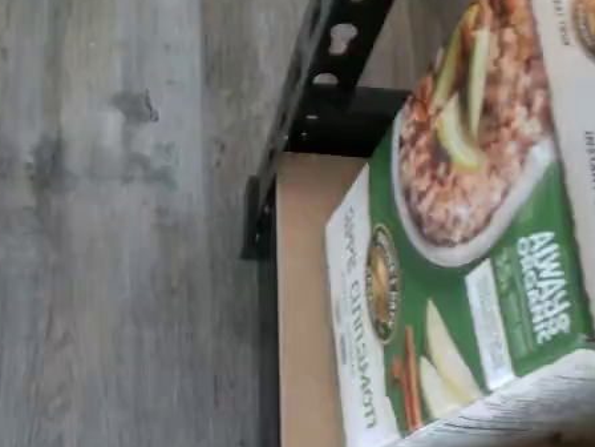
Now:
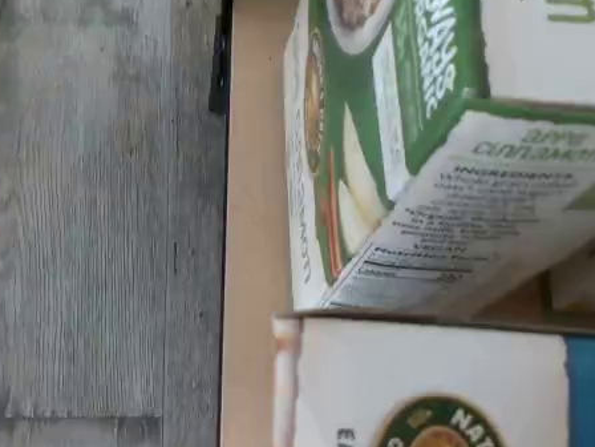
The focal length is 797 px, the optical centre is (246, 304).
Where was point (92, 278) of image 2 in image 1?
[141, 411]
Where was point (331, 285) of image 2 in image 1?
[405, 436]
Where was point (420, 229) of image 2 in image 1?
[505, 407]
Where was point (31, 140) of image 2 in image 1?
[82, 285]
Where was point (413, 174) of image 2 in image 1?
[518, 376]
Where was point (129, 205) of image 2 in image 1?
[172, 343]
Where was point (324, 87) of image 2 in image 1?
[397, 275]
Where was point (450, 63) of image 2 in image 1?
[564, 312]
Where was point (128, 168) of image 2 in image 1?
[170, 309]
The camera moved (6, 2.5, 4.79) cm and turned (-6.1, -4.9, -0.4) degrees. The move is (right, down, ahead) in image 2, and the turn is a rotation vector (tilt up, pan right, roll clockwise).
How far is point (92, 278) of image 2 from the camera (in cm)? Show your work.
Same point in image 1: (141, 411)
Lens distortion: small
With the camera's turn undone = (141, 411) rotated by (6.1, 4.9, 0.4) degrees = (210, 325)
Shift in x = 210 - 92 = 118 px
Pixels from centre = 210 - 246 = -36 px
Depth = (focal length * move right - pixels from centre * move ahead) / shift = (797 * 6 - (-36) * 4.79) / 118 = (4782 - (-172.44)) / 118 = 4954.44 / 118 = 42.0 cm
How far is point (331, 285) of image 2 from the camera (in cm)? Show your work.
Same point in image 1: (405, 436)
Lens distortion: small
With the camera's turn undone = (405, 436) rotated by (6.1, 4.9, 0.4) degrees = (474, 353)
Shift in x = 474 - 331 = 143 px
Pixels from centre = 474 - 246 = 228 px
Depth = (focal length * move right - pixels from centre * move ahead) / shift = (797 * 6 - 228 * 4.79) / 143 = (4782 - 1092.12) / 143 = 3689.88 / 143 = 25.8 cm
